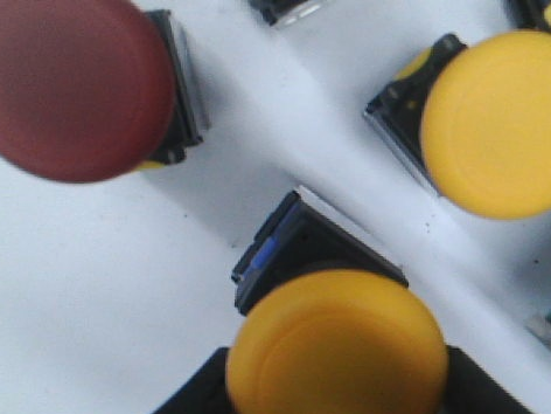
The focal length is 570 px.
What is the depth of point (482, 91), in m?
0.115
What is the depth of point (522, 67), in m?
0.115
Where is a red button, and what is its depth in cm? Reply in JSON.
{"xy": [70, 82], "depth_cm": 10.5}
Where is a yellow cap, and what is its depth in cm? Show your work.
Location: (516, 114)
Endpoints: (514, 32), (514, 218)
Size in pixels = 218 - 32 = 186 px
Physical size ≈ 3.7 cm
Depth = focal length × physical size / size in pixels = 570 × 3.7 / 186 = 11.3 cm
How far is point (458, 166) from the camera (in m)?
0.119
